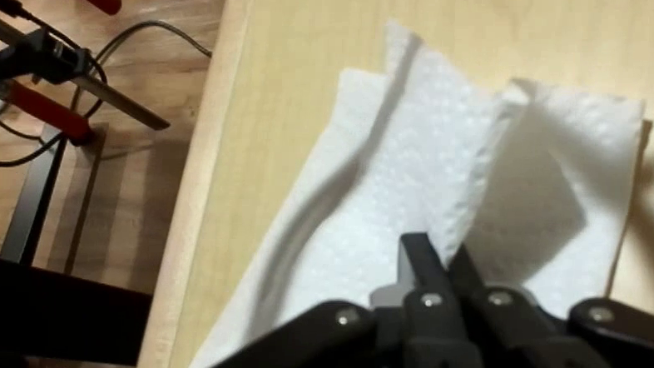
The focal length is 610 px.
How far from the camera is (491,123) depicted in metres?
0.154

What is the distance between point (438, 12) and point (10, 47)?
391mm

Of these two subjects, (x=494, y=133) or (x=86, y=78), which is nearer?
(x=494, y=133)

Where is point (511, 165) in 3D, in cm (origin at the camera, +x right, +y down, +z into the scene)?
(5.0, -0.5, 16.7)

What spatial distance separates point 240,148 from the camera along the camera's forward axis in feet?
0.782

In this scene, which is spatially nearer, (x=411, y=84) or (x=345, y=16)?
(x=411, y=84)

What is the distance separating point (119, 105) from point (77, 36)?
4.210 feet

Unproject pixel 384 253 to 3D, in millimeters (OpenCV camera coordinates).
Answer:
(17, 21, 180)

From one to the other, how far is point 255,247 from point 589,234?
11.1 centimetres

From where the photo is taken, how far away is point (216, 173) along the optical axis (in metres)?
0.240

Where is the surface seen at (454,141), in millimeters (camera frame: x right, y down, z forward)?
(33, -11, 161)

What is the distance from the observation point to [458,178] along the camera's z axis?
156 millimetres

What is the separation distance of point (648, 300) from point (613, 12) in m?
0.085

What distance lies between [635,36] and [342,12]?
0.104 m

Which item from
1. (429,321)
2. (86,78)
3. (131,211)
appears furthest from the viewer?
(131,211)

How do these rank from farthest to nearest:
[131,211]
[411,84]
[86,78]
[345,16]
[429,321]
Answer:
[131,211]
[86,78]
[345,16]
[411,84]
[429,321]

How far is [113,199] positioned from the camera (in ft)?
4.501

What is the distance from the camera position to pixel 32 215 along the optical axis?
1.392 m

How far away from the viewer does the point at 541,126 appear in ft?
0.545

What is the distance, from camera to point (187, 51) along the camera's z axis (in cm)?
142.9

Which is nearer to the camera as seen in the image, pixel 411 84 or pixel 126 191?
pixel 411 84

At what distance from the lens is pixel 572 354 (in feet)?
0.327

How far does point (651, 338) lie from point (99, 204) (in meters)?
1.407
